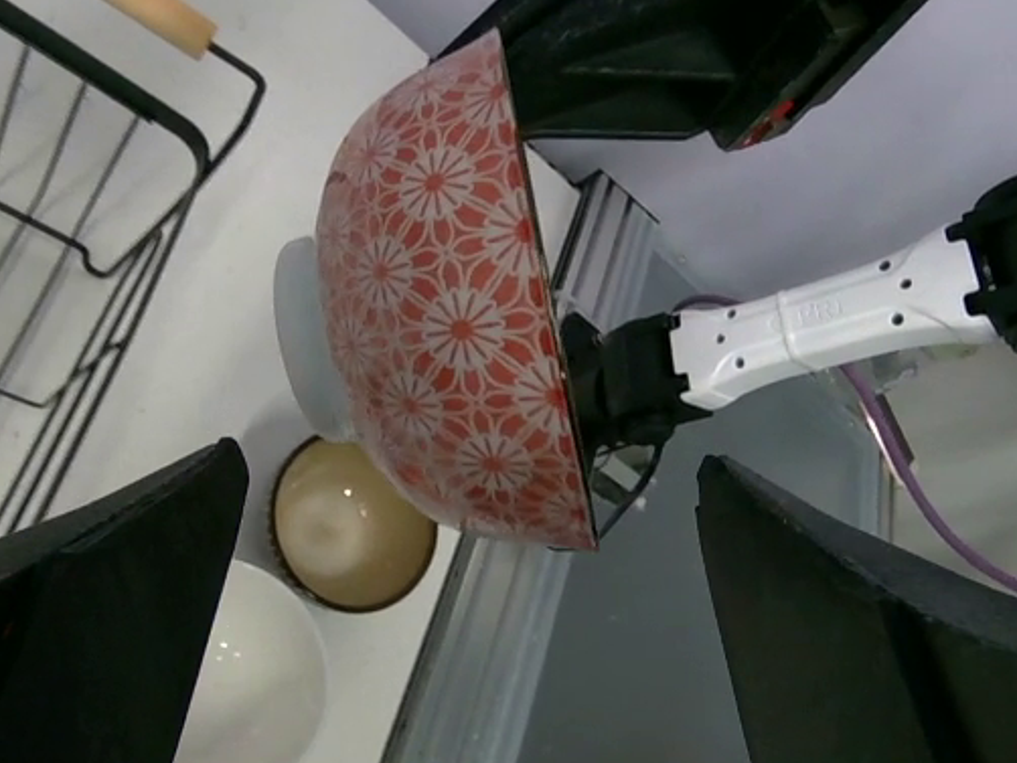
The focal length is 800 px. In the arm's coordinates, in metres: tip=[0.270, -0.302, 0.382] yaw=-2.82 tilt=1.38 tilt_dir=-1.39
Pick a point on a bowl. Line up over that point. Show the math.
Bowl: at (252, 723)
Spot straight below the gripper: (468, 467)
Offset right in the picture ≈ 0.084 m (measured parallel to the ground, though from here the point appears left of the landing spot)
Offset up in the picture ≈ -0.036 m
Picture right, in the arm's axes = (cos(yaw), sin(yaw)) = (cos(-2.82), sin(-2.82)) = (-0.949, -0.316)
Picture up, in the arm's axes = (-sin(yaw), cos(yaw)) = (0.316, -0.949)
Move = offset right * picture right + offset up * picture up = 0.084 * (-0.949, -0.316) + (-0.036) * (0.316, -0.949) = (-0.091, 0.008) m
Target = tip + move = (0.270, -0.302) + (-0.091, 0.008) = (0.179, -0.294) m
Length of the move = sqrt((-0.091)^2 + 0.008^2) = 0.091 m
Lined up before moving (within 0.02 m)? 0.091 >= 0.02, so no
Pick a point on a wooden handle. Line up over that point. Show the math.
Wooden handle: at (148, 5)
Spot straight below the gripper: (468, 467)
Offset right in the picture ≈ -0.065 m
Offset up in the picture ≈ 0.236 m
Picture right, in the arm's axes = (cos(yaw), sin(yaw)) = (cos(-2.82), sin(-2.82)) = (-0.949, -0.316)
Picture up, in the arm's axes = (-sin(yaw), cos(yaw)) = (0.316, -0.949)
Move = offset right * picture right + offset up * picture up = -0.065 * (-0.949, -0.316) + 0.236 * (0.316, -0.949) = (0.136, -0.203) m
Target = tip + move = (0.270, -0.302) + (0.136, -0.203) = (0.406, -0.505) m
Length of the move = sqrt(0.136^2 + (-0.203)^2) = 0.244 m
Lined up before moving (within 0.02 m)? 0.244 >= 0.02, so no
